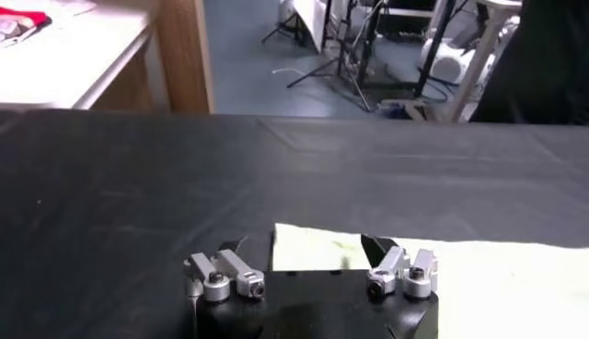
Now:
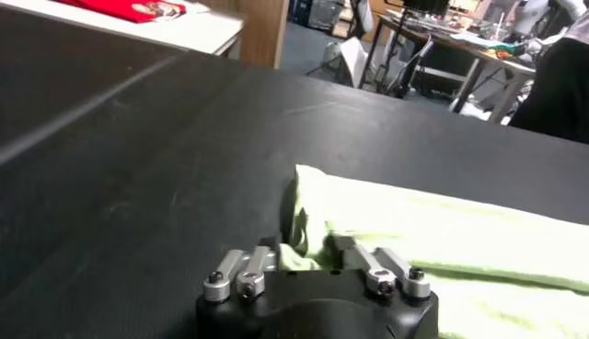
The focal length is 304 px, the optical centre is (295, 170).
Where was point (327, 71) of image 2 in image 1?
[285, 33]
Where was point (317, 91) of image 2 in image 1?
[243, 148]
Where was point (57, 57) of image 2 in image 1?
out of view
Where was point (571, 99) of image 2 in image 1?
[571, 36]
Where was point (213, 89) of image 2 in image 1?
[41, 217]
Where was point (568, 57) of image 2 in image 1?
out of view
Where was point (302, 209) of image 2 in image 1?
out of view
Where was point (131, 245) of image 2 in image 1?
out of view
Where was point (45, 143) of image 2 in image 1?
out of view
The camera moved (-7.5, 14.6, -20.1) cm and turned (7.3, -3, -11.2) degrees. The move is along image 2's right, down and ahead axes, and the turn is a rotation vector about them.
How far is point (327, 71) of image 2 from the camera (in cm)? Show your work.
Same point in image 1: (285, 33)
Lens distortion: small
Corrected for the turn = (285, 33) rotated by (-7.3, 3, 11.2) degrees = (323, 79)
Disparity in y = 79 − 71 = 8 px, too small to triangulate
Depth by eye ≈ 367.9 cm
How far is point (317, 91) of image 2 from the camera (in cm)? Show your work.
Same point in image 1: (243, 148)
Lens distortion: small
Corrected for the turn = (243, 148) rotated by (-7.3, 3, 11.2) degrees = (261, 179)
Disparity in y = 179 − 91 = 88 px
Pixels from centre = 179 − 170 = 9 px
Depth = (focal length × move down − pixels from centre × move ahead) / disparity = (304 × 14.6 − 9 × (-20.1)) / 88 = (4438.4 − (-180.9)) / 88 = 4619.3 / 88 = 52.5 cm
